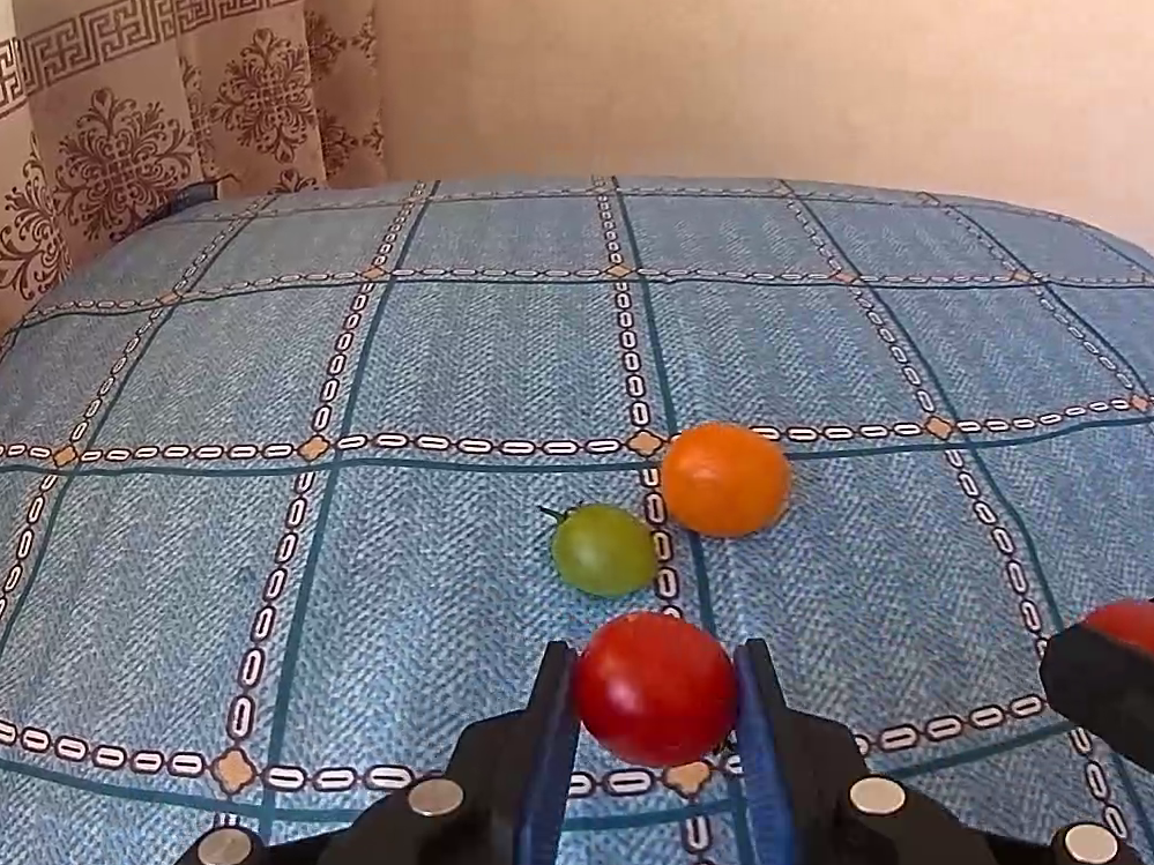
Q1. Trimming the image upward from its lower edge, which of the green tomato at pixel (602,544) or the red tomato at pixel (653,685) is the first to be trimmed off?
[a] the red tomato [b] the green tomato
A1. [a] the red tomato

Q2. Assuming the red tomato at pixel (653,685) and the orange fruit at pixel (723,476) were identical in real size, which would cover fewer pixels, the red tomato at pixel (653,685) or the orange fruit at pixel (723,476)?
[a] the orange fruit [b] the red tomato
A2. [a] the orange fruit

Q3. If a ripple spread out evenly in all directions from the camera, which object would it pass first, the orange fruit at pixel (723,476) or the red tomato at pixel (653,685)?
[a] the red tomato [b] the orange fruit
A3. [a] the red tomato

